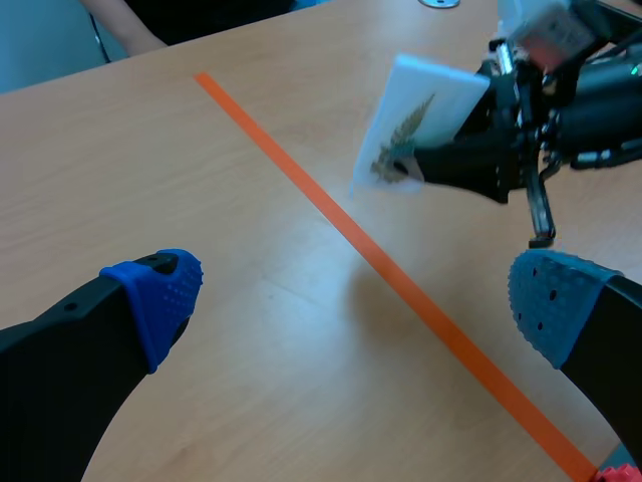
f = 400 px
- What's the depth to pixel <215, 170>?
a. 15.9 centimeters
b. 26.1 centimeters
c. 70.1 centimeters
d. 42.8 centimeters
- d.
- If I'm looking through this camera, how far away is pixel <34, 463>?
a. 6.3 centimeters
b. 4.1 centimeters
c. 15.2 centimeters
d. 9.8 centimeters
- a.
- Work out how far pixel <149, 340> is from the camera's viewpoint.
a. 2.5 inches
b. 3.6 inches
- b.
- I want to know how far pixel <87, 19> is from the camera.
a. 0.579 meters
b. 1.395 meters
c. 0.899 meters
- c.
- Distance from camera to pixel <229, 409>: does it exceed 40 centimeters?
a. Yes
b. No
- b.
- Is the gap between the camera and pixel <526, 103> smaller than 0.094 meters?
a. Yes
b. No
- b.
